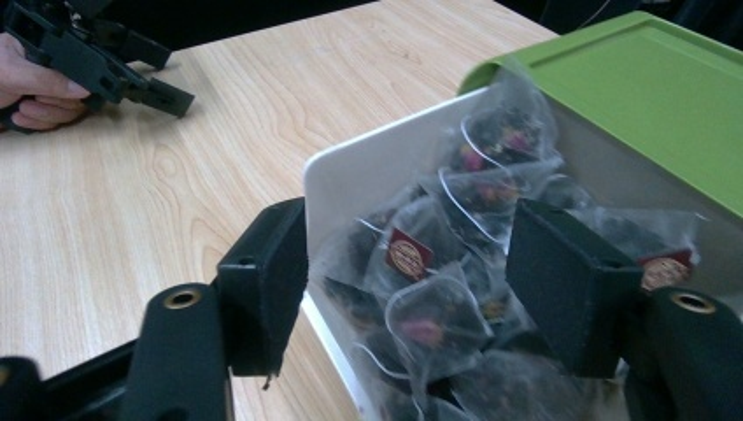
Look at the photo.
Query: Suppose the camera sits at the origin with axes x forward, y left, z up. Where, in cm, is the dark red paper tag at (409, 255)?
Result: [15.9, -1.6, -1.9]
Query: Determine the vector, in cm, from the camera's origin to the green lid, with components along x forward, y left, z up.
Result: [18.6, -13.2, 6.7]
